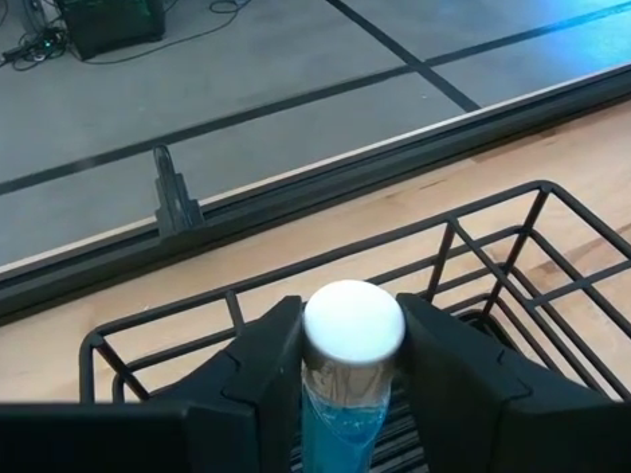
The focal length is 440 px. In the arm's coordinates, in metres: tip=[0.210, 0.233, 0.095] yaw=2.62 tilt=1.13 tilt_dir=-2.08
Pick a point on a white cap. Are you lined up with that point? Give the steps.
White cap: pixel (353, 312)
Where the gripper would land if lowered straight down: (353, 311)
Offset right in the picture ≈ 0.000 m
Offset up in the picture ≈ -0.008 m
Picture right, in the arm's axes = (cos(yaw), sin(yaw)) = (cos(2.62), sin(2.62)) = (-0.867, 0.498)
Picture up, in the arm's axes = (-sin(yaw), cos(yaw)) = (-0.498, -0.867)
Move = offset right × picture right + offset up × picture up = 0.000 × (-0.867, 0.498) + (-0.008) × (-0.498, -0.867) = (0.004, 0.007) m
New position = tip + move = (0.210, 0.233) + (0.004, 0.007) = (0.214, 0.240) m
Distance to move = √(0.004² + 0.007²) = 0.008 m
Lined up (within 0.02 m)? 0.008 < 0.02, so yes
